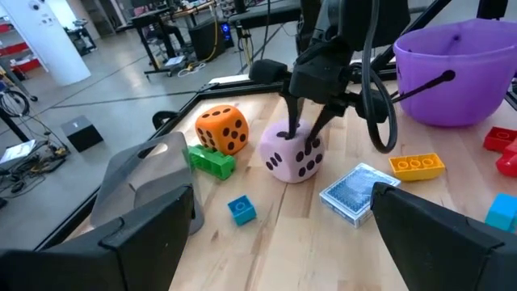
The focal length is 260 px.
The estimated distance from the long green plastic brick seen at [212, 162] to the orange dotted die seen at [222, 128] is 69 millimeters.
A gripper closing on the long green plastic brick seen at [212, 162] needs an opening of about 41 millimeters.
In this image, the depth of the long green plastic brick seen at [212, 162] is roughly 474 millimeters.
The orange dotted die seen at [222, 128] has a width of 104 millimeters.
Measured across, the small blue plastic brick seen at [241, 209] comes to 33 millimeters.
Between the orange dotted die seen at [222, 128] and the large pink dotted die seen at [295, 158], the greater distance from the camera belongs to the orange dotted die.
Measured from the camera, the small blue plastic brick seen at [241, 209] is 374 millimeters away.
